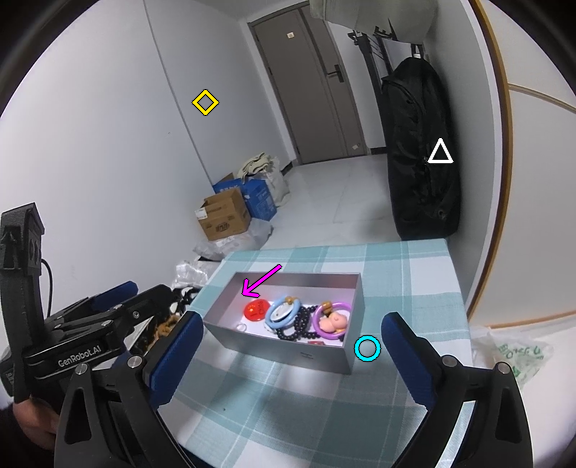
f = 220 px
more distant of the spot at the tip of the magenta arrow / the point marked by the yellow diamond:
the point marked by the yellow diamond
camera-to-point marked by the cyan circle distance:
22.5 cm
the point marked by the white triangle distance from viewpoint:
33.3 cm
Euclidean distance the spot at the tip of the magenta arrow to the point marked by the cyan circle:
19.7 cm
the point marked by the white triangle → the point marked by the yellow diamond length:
159.2 cm
